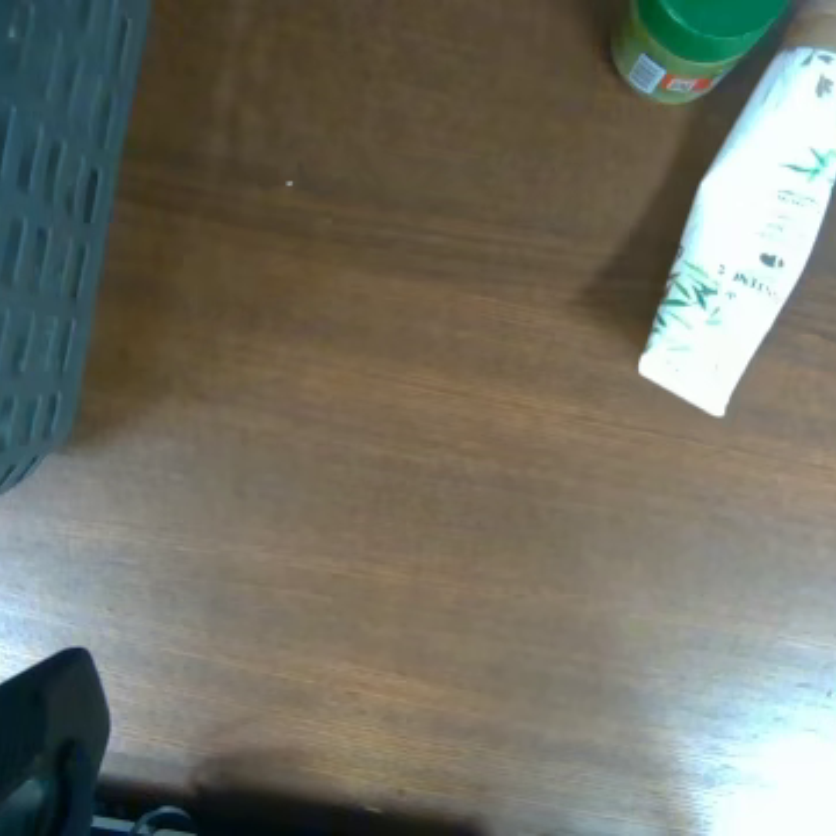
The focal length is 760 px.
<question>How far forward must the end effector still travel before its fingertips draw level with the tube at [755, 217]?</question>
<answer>32.6 centimeters.</answer>
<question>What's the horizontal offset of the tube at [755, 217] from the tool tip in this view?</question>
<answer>Right by 14.0 centimeters.</answer>
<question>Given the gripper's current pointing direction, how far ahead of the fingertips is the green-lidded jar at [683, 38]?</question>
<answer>31.6 centimeters.</answer>
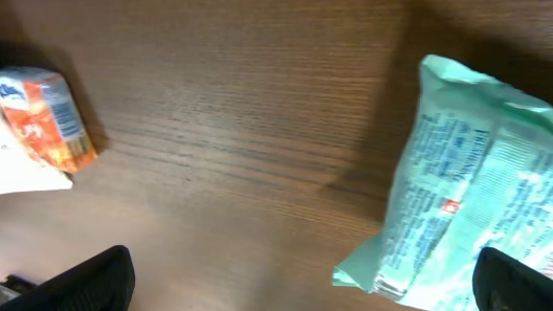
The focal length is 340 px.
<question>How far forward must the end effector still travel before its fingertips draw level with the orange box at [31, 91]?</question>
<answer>15.1 centimeters.</answer>
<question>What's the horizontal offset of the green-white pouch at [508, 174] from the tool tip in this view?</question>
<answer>Right by 7.0 centimeters.</answer>
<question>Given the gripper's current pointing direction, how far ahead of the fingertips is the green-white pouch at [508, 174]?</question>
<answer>2.7 centimeters.</answer>
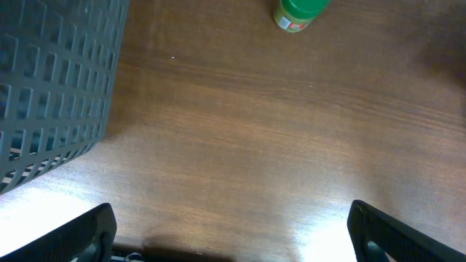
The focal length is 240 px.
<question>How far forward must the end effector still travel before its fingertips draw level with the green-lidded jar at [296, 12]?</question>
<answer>31.6 centimeters.</answer>
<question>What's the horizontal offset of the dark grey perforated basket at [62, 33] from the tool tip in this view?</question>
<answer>Left by 16.8 centimeters.</answer>
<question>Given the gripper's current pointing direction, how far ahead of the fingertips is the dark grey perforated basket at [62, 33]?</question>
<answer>17.7 centimeters.</answer>
